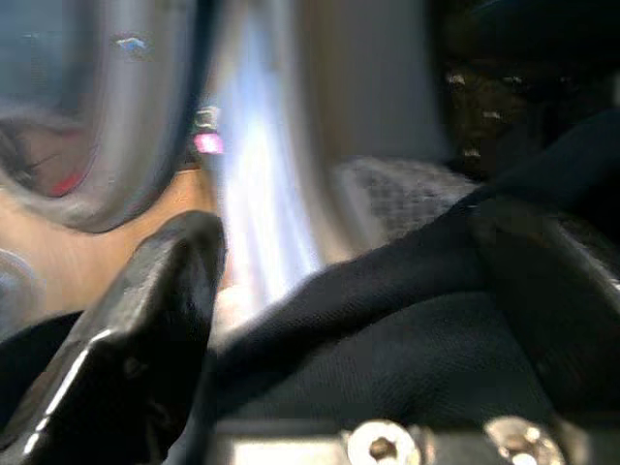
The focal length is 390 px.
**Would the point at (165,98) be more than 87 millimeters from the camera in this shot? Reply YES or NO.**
YES

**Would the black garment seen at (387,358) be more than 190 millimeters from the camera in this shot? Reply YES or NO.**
NO

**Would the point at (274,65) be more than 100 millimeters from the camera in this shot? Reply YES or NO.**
YES

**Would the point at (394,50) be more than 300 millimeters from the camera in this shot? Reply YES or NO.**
NO

